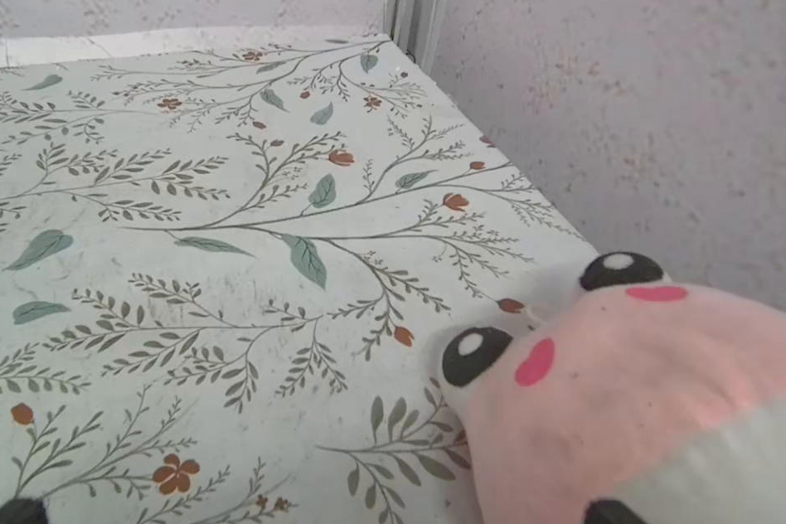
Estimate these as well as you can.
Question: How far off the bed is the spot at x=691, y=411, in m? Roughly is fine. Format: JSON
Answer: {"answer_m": 0.08}

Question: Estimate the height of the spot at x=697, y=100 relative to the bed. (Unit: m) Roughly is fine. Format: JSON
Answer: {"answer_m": 0.06}

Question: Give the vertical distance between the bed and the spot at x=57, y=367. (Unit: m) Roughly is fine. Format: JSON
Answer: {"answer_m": 0.00}

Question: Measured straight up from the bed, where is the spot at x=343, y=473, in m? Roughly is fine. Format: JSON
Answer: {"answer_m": 0.00}

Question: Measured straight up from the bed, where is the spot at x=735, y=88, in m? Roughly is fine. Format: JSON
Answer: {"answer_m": 0.08}

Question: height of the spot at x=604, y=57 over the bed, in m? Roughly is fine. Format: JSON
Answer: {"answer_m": 0.05}

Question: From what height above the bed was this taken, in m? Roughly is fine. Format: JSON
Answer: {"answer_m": 0.19}

